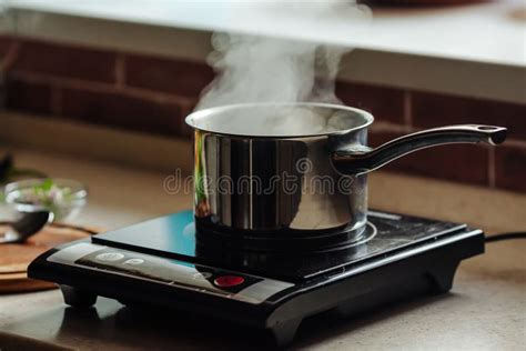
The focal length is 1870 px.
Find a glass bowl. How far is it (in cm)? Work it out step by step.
Position in the image: (47, 197)
Opposite edges: (4, 193), (87, 199)
Size in the image = √((87 - 4)² + (199 - 193)²) = 83 px
Actual size ≈ 8.9 cm
Depth = focal length × actual size / size in the image = 1870 × 8.9 / 83 = 200.5 cm
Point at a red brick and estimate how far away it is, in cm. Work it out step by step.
Position in the image: (122, 111)
Opposite edges: (62, 101), (180, 121)
Size in the image = √((180 - 62)² + (121 - 101)²) = 120 px
Actual size ≈ 15.0 cm
Depth = focal length × actual size / size in the image = 1870 × 15.0 / 120 = 233.8 cm
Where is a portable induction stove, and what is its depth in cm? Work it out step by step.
Position in the image: (258, 274)
Opposite edges: (31, 274), (481, 251)
Size in the image = √((481 - 31)² + (274 - 251)²) = 451 px
Actual size ≈ 39.2 cm
Depth = focal length × actual size / size in the image = 1870 × 39.2 / 451 = 162.5 cm
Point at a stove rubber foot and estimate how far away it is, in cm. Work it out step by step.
Position in the image: (78, 297)
Opposite edges: (60, 289), (94, 302)
Size in the image = √((94 - 60)² + (302 - 289)²) = 36 px
Actual size ≈ 3.3 cm
Depth = focal length × actual size / size in the image = 1870 × 3.3 / 36 = 171.4 cm
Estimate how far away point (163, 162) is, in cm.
228.0
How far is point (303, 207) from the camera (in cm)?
162.4
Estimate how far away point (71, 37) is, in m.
2.382
